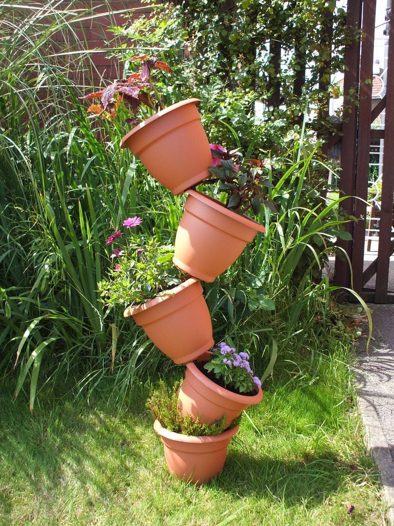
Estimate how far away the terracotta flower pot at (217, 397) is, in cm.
183.7
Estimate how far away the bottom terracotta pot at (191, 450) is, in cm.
185.0
